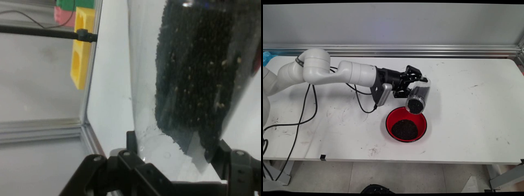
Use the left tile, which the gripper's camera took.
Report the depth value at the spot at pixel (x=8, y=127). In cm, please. 91.2 centimeters.
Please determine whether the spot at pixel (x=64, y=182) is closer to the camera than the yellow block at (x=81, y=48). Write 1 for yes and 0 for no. 1
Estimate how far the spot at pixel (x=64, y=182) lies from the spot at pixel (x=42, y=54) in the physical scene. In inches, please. 42.7 inches.
